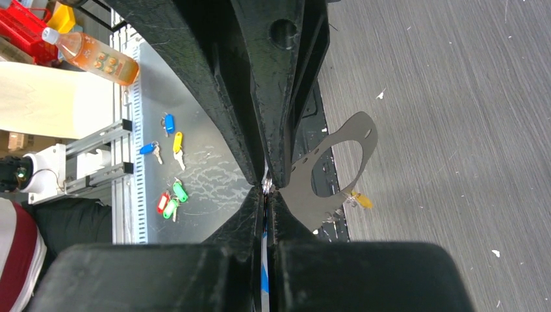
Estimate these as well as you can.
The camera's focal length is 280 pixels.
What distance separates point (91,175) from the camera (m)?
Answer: It's roughly 0.745 metres from the lens.
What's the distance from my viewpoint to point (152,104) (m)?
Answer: It's roughly 0.714 metres from the lens.
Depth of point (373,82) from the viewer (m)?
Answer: That's 0.479 metres.
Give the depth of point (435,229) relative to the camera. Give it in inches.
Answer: Estimated at 16.1 inches.
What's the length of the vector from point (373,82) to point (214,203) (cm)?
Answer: approx 38.4 centimetres
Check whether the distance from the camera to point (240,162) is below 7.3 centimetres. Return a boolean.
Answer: False
